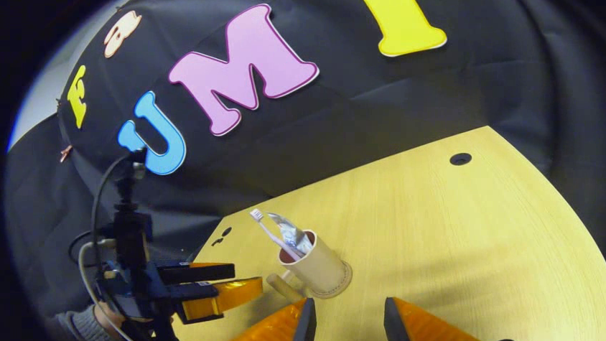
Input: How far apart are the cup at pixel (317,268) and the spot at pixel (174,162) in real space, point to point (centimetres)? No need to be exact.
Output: 69 centimeters
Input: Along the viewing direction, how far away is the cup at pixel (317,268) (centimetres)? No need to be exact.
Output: 31 centimeters
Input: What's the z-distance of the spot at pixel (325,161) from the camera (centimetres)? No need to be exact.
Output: 68 centimeters
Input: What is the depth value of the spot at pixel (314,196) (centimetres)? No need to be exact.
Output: 67 centimeters
